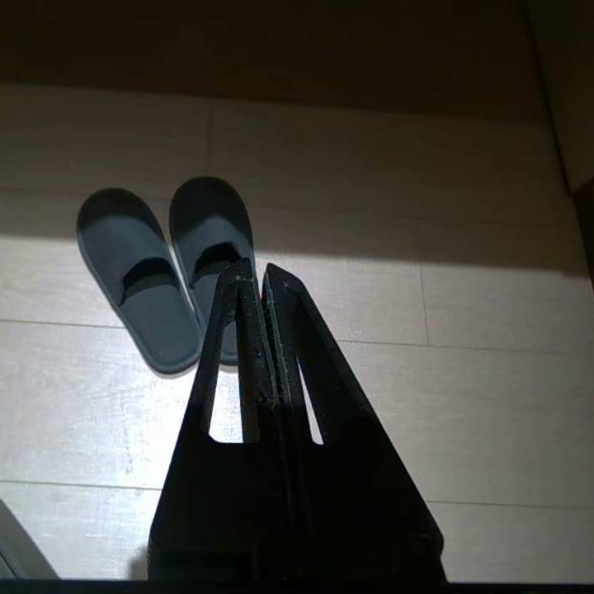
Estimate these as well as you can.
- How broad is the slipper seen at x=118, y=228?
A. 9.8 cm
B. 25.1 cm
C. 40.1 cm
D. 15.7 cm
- A
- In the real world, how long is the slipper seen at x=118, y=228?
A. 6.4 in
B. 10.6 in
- B
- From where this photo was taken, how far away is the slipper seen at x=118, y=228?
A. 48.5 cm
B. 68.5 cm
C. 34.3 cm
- B
